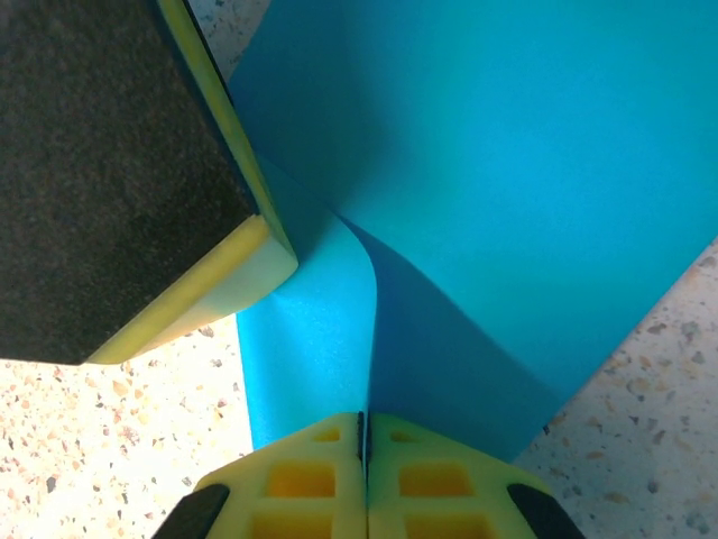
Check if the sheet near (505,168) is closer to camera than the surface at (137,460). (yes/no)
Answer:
yes
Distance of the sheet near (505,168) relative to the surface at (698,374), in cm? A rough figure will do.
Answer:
about 5 centimetres
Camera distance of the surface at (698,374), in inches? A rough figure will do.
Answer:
about 3 inches
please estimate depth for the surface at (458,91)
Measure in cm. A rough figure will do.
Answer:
about 9 centimetres
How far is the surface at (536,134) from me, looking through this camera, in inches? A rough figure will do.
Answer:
about 3 inches
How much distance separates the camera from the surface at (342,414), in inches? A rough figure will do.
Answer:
about 3 inches
